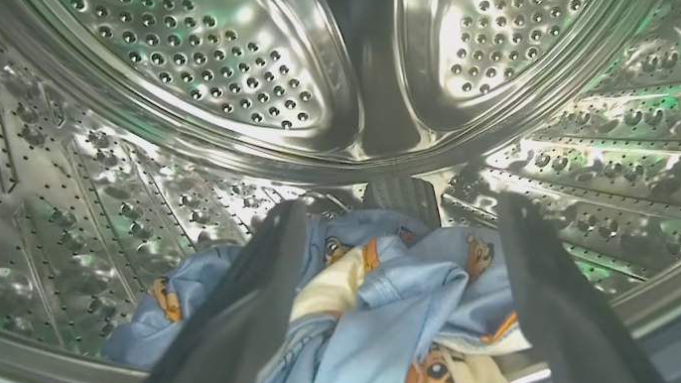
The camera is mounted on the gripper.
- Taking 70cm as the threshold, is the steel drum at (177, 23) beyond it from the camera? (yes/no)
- No
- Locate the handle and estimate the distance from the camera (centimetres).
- Not visible
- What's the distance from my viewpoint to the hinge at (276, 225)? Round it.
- Can't see any hinge
